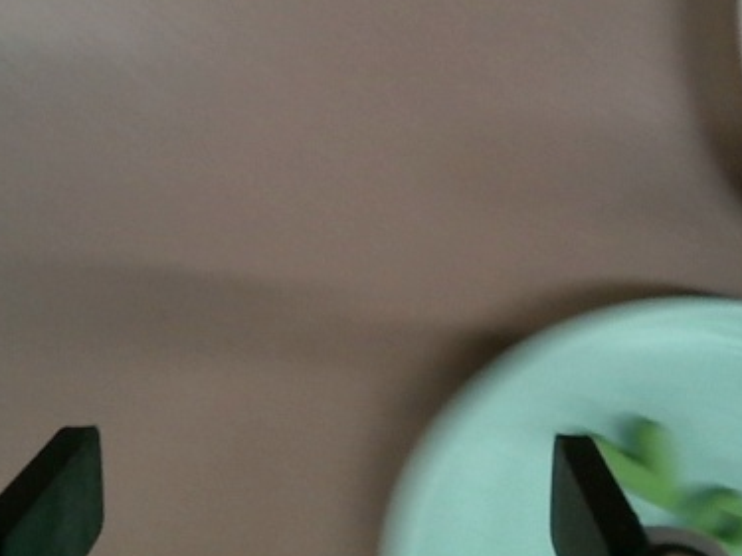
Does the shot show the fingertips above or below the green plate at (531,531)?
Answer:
Above
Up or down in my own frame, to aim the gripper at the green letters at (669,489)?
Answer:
Down
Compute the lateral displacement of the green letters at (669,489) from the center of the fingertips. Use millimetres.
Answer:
Right 111 mm
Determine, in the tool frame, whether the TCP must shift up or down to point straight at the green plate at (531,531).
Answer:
Down
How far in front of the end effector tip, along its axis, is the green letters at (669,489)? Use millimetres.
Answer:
93 mm
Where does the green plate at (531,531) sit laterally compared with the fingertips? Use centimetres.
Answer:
Right 6.5 cm
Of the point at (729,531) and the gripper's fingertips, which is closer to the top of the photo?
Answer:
The gripper's fingertips
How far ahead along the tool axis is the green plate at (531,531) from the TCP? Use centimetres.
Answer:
9.9 cm
